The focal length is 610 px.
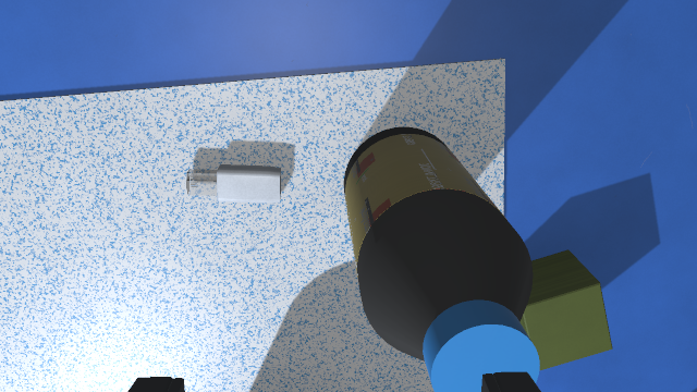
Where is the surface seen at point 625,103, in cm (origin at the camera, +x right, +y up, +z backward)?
(14.3, 4.7, -31.4)

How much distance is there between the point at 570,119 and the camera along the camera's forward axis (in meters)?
0.32

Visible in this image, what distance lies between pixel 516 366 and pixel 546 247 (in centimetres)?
18.6

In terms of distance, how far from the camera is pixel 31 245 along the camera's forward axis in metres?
0.32

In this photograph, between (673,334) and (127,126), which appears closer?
(127,126)

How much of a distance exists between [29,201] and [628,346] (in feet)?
1.13

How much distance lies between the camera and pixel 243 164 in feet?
1.02

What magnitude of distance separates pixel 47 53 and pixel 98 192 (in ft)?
0.23

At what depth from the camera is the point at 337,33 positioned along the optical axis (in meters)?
0.29

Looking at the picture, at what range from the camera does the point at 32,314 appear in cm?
33.2

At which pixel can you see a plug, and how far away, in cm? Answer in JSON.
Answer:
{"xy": [236, 183], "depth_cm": 30.0}

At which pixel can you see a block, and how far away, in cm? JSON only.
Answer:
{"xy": [565, 311], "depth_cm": 30.4}

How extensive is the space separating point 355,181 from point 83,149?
0.14 m

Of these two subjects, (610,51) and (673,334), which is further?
(673,334)

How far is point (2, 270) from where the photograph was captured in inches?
12.69

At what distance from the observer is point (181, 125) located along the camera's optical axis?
30.2cm

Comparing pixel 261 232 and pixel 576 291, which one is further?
pixel 261 232

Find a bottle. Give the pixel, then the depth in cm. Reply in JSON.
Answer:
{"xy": [437, 261], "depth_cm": 18.9}

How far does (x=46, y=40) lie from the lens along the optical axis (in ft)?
0.94

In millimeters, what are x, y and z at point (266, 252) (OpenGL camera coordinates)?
(-44, -30, -328)
